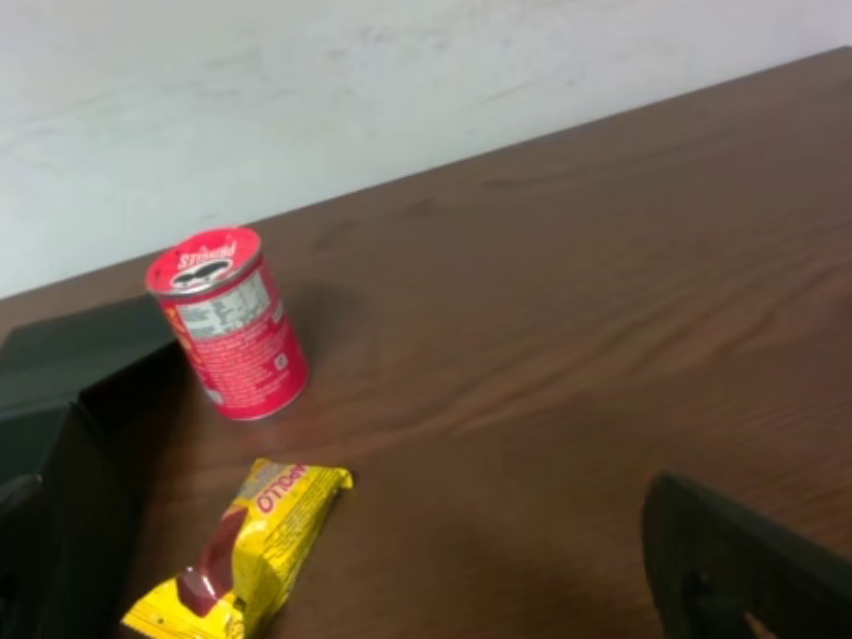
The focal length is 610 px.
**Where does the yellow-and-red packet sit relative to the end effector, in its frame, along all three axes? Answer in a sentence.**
Relative to the gripper's fingertips, the yellow-and-red packet is positioned 4.2 cm to the left, 14.2 cm down and 12.9 cm forward.

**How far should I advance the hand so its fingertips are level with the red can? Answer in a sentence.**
In the pointing direction, the distance still to close between the jaws and the red can is 23.5 cm.

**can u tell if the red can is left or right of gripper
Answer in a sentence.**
With the gripper as reference, the red can sits to the left.

